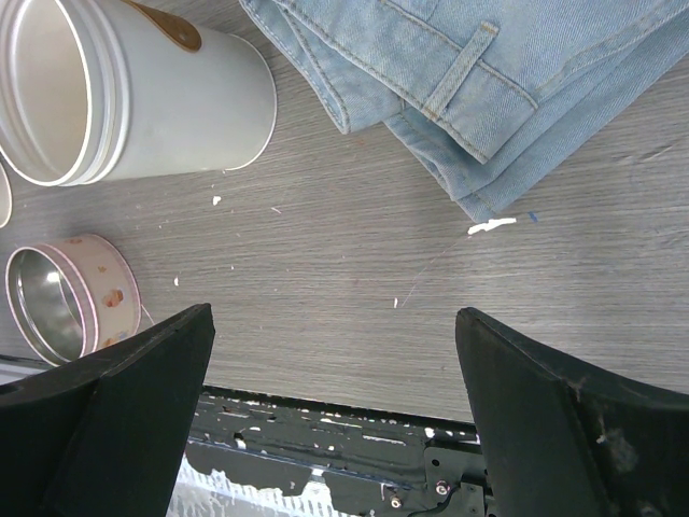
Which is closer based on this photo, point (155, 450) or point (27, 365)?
point (155, 450)

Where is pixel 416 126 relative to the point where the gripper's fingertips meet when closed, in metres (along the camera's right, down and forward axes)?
(0.051, -0.104, 0.117)

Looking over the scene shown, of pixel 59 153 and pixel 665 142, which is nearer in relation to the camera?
pixel 665 142

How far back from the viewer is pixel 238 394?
0.431 metres

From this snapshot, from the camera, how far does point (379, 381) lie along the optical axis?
0.348 m

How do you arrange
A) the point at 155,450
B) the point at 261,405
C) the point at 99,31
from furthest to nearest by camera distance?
the point at 261,405, the point at 99,31, the point at 155,450

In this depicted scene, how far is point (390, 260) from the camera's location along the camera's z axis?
317mm

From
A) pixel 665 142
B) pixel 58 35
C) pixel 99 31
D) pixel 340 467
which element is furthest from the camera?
pixel 340 467

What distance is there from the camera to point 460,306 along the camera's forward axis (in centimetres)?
30.1

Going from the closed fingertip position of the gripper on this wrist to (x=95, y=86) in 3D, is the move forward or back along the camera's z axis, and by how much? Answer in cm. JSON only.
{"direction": "forward", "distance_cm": 5.2}

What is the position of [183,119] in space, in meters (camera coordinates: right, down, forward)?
(-0.094, -0.087, 0.254)

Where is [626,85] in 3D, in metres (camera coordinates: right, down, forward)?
(0.150, -0.093, 0.218)

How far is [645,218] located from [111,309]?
460 millimetres

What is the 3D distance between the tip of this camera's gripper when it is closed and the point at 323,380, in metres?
0.242

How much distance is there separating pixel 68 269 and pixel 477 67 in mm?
403

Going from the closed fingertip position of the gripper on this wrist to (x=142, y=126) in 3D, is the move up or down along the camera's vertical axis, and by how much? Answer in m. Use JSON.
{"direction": "up", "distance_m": 0.093}

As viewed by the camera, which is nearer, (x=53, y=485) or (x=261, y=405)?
(x=53, y=485)

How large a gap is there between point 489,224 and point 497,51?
10.3 centimetres

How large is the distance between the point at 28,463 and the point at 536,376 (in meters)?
0.092

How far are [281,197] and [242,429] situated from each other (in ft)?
0.823

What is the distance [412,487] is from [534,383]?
0.314m

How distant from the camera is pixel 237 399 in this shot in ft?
1.420

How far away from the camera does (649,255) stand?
0.242 metres

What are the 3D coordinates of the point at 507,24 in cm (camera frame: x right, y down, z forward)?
(9.2, -13.0, 22.7)

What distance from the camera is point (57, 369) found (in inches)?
3.45

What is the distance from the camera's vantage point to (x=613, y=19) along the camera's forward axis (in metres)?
0.198

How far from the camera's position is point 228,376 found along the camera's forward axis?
431mm
